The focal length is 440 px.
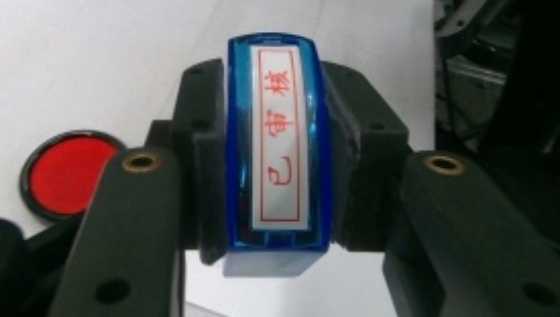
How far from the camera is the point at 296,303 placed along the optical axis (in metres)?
0.25

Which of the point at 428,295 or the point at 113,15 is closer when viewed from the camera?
the point at 428,295

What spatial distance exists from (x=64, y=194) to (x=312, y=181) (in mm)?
207

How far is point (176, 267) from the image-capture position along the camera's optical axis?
58mm

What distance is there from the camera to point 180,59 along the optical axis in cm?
34.8

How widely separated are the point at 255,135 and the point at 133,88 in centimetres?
25.3

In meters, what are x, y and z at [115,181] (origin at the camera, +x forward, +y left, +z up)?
(0.071, 0.027, -0.004)

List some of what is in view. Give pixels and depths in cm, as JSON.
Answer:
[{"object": "blue stamp", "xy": [275, 157], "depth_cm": 9.7}]

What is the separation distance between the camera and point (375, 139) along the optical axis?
8.6 centimetres

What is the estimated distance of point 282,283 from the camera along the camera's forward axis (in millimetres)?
257

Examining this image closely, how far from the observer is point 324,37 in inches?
15.42

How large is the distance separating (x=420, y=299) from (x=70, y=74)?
1.039ft

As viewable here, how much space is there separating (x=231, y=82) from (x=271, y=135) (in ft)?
0.06

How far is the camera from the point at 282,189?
96mm

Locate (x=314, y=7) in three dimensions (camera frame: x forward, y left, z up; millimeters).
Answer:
(416, -32, 143)

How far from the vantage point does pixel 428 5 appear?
44.6cm

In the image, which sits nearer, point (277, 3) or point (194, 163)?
point (194, 163)

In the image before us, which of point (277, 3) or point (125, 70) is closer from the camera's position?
point (125, 70)
